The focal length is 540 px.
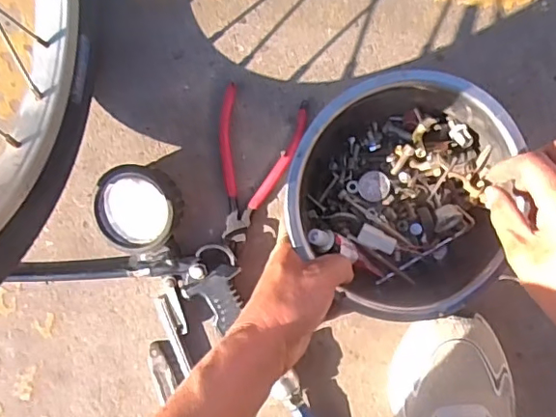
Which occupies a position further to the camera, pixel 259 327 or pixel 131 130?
pixel 131 130

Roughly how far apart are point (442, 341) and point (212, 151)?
0.848 ft

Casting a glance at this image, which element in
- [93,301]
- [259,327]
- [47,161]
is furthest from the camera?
[93,301]

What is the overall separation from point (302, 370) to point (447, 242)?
0.176 meters

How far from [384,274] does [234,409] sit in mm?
184

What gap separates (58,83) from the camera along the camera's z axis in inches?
16.45

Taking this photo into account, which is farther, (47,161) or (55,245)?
(55,245)

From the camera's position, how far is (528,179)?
35.3 cm

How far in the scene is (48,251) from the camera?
48.4cm

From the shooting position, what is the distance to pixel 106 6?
0.472 meters

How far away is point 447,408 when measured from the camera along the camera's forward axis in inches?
17.47

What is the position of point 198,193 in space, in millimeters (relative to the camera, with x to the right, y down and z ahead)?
(-71, -13, 485)

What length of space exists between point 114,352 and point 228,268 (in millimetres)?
137

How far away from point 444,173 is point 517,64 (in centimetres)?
12.9

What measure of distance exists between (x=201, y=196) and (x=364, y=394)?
23.7cm

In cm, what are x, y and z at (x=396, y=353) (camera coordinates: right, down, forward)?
(10.8, 13.3, 49.6)

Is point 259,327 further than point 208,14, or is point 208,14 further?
point 208,14

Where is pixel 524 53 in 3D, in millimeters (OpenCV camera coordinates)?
(218, -137, 477)

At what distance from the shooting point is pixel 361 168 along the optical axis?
1.482ft

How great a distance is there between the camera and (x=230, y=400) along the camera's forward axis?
33.3 centimetres

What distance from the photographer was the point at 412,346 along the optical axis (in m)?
0.482

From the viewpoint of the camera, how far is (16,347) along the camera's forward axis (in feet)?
1.619

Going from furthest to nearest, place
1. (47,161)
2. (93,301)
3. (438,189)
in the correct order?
(93,301), (438,189), (47,161)
